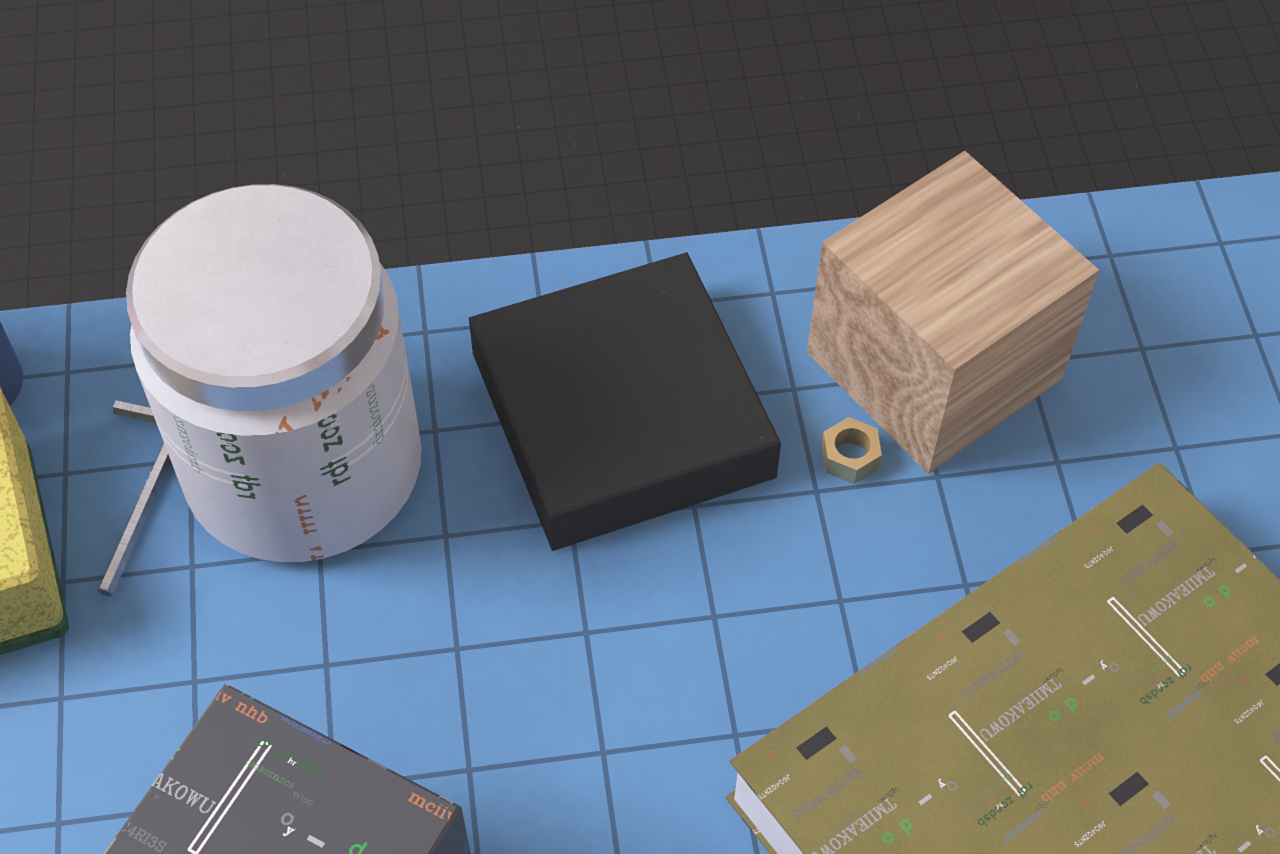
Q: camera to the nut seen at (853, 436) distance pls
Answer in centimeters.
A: Depth: 58.0cm.
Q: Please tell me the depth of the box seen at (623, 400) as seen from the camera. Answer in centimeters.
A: Approximately 56.6cm.
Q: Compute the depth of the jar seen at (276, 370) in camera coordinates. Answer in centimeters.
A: Roughly 48.3cm.
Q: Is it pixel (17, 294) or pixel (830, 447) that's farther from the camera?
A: The farther one is pixel (17, 294).
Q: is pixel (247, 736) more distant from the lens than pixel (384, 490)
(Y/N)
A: N.
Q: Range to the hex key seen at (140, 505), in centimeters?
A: 56.5cm.
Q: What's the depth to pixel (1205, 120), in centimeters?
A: Looks like 174.6cm.
